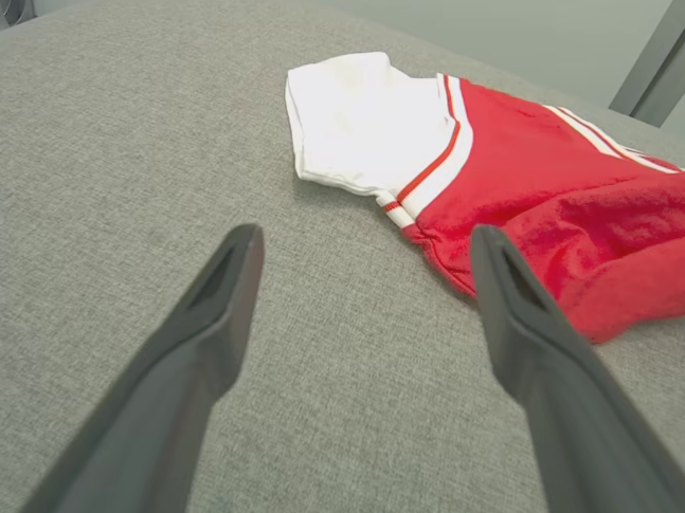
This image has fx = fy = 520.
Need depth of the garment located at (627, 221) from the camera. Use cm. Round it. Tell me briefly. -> Approximately 23 cm.
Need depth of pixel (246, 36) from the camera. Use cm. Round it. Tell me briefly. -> Approximately 36 cm.
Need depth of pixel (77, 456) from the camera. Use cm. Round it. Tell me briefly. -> Approximately 6 cm.
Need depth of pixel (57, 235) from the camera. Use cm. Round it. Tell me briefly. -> Approximately 21 cm.
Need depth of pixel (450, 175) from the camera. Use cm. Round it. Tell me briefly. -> Approximately 25 cm.
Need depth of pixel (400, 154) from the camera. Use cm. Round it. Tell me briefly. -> Approximately 26 cm.
